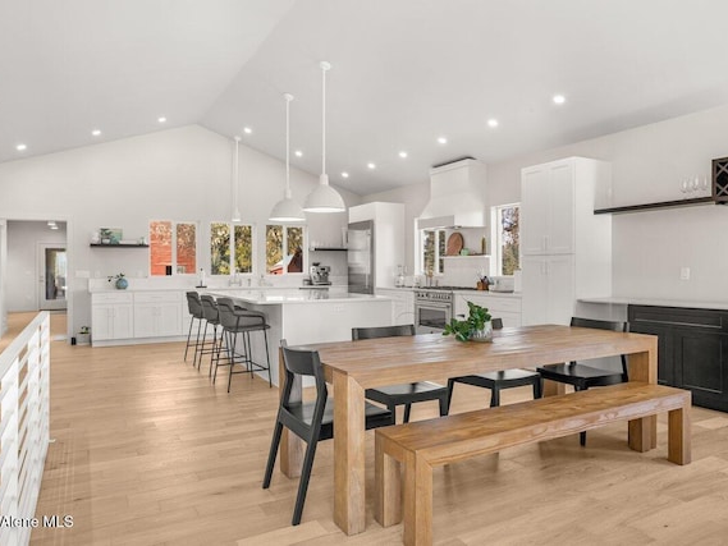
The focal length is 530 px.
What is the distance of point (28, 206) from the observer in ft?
26.5

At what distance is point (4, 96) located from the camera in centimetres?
516

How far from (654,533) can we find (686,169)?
3872mm

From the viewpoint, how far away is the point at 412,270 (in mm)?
9032

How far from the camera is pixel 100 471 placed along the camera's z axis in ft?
10.1

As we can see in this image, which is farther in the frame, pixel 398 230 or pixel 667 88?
pixel 398 230

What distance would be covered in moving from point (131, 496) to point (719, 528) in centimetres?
286

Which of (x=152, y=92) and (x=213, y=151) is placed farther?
(x=213, y=151)

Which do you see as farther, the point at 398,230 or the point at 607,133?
the point at 398,230

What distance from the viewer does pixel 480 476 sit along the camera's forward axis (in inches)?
120

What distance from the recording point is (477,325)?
3267mm

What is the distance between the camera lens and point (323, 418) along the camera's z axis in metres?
2.67

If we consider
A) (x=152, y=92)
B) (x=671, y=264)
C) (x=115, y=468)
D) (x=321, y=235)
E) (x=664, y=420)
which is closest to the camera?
(x=115, y=468)

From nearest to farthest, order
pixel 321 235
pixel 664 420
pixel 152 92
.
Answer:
pixel 664 420
pixel 152 92
pixel 321 235

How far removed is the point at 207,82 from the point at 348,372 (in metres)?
5.59

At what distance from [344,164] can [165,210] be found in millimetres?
3170

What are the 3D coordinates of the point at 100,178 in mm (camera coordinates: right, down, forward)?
(-4302, -1545, 8501)

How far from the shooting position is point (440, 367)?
2.66 meters

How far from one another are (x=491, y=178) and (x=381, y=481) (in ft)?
18.4

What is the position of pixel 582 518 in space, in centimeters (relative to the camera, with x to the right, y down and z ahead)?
(104, 117, 253)

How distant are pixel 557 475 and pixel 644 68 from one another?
3.48 meters

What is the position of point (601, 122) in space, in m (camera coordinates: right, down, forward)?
(2.48, -1.57, 5.56)

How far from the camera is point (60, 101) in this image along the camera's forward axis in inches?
231
